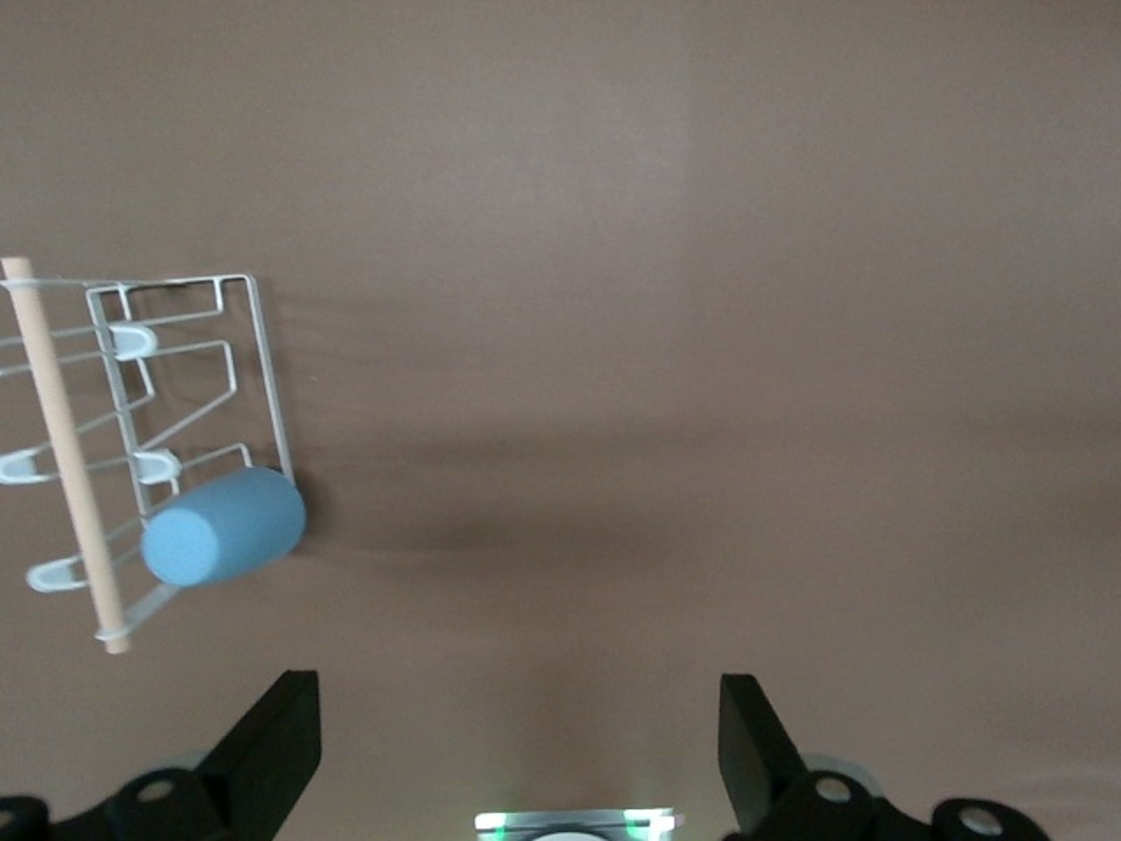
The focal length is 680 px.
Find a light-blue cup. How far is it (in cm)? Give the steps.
Position in the image: (239, 521)
Edge pixels: (145, 563), (300, 496)
Size in the image = √((300 − 145)² + (563 − 496)²) = 169 px
Real size ≈ 13.2 cm
Distance = focal length × real size / size in the image = 680 × 13.2 / 169 = 53.1 cm
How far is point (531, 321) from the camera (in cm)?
57.3
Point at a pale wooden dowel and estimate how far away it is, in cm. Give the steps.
Position in the image: (18, 270)
Edge pixels: (16, 258), (121, 653)
Size in the image = √((121 − 16)² + (653 − 258)²) = 409 px
Real size ≈ 25.2 cm
Distance = focal length × real size / size in the image = 680 × 25.2 / 409 = 41.9 cm
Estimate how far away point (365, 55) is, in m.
0.520
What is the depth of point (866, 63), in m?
0.534
